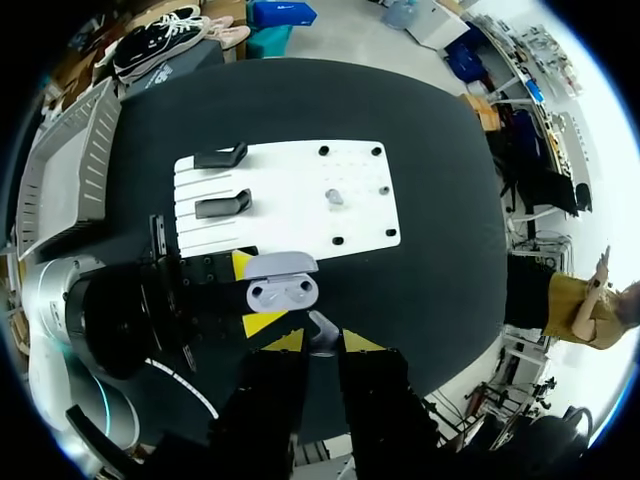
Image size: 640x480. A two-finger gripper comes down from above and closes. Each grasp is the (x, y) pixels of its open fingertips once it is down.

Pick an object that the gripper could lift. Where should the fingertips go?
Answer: [[224, 191], [227, 225]]

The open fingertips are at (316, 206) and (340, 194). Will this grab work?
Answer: Yes

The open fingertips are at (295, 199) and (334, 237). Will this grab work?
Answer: No

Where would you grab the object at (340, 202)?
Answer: [[311, 181], [350, 217]]

